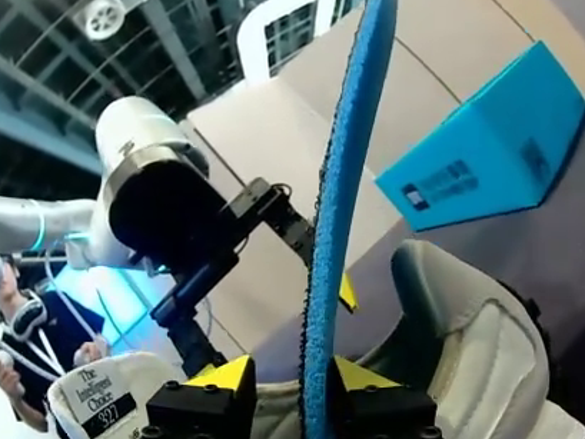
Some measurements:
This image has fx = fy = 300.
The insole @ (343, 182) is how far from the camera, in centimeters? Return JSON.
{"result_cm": 8.2}

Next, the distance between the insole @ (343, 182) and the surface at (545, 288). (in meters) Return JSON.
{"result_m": 0.206}

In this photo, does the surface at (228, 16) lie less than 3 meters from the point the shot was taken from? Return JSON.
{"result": false}

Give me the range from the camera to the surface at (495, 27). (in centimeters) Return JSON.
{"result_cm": 135.9}

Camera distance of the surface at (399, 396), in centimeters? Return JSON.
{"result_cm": 7.3}

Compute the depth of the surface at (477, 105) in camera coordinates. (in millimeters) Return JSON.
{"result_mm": 268}

